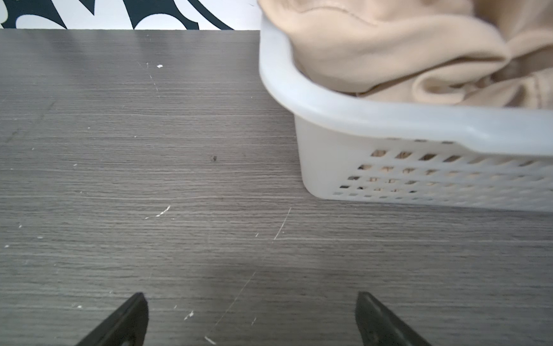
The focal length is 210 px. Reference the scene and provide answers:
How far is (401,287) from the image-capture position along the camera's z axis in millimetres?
139

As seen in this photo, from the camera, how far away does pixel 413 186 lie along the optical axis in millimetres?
142

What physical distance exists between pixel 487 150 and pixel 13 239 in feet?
0.866

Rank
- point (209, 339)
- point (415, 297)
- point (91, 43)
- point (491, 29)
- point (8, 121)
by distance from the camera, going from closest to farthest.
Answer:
point (491, 29) → point (209, 339) → point (415, 297) → point (8, 121) → point (91, 43)

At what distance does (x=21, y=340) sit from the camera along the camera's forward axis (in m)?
0.102

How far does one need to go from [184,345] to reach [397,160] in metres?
0.145

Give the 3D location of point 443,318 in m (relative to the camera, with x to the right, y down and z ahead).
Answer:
(0.094, 0.078, 0.131)

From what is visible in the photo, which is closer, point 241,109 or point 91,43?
point 241,109

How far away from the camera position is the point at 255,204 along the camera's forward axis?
16.3 cm

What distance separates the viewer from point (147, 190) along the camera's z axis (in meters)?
0.164

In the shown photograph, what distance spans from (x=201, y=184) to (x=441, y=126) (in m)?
0.152

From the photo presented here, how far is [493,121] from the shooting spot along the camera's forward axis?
2.79 inches

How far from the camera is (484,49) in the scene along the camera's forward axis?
0.094 meters

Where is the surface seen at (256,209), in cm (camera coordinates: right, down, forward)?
(-1.6, 2.7, 16.2)

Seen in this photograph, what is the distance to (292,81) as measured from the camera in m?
0.077

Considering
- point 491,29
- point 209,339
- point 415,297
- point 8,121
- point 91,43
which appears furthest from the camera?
point 91,43

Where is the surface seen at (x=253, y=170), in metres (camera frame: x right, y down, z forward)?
(-0.021, -0.002, 0.183)

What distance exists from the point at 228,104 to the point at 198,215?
12.9cm

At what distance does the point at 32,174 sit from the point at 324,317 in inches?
10.13

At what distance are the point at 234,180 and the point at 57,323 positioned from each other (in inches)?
5.40

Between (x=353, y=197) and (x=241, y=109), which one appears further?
(x=241, y=109)

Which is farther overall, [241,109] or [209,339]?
[241,109]

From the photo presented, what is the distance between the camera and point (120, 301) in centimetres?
11.8
